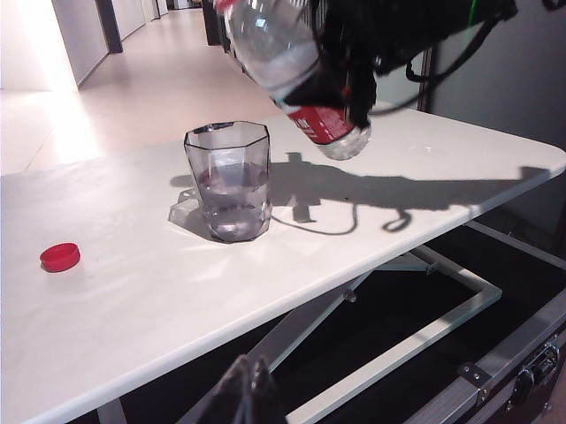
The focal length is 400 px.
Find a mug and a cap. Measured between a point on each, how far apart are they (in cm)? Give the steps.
Mug: at (228, 180), depth ≈ 37.0 cm
Cap: at (59, 257), depth ≈ 37.6 cm
Difference in the image plane ≈ 17.3 cm
Depth difference = 37.6 − 37.0 = 0.6 cm
Distance = √(difference in the image plane² + depth difference²) = √(17.3² + 0.6²) = 17.3 cm
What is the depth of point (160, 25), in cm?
640.2
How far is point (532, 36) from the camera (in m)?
1.063
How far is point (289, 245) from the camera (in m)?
0.394
